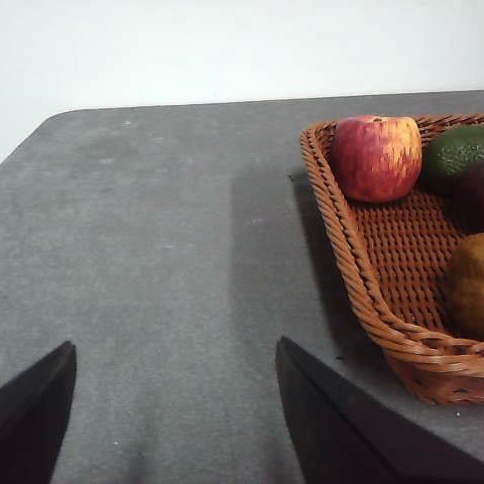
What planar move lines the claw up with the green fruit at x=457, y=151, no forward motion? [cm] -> 22.0 to the right; 1.1 up
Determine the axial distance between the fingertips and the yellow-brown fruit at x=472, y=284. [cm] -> 11.8
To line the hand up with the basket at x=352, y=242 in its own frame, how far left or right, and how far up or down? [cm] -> 9.8 to the right; 2.0 down
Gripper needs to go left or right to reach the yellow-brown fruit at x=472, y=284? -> right
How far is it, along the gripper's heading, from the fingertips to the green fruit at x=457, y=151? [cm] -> 26.1
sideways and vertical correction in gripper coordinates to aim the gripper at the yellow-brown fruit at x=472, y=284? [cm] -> 15.7 to the right; 3.7 down
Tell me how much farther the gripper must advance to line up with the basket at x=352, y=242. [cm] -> 13.9
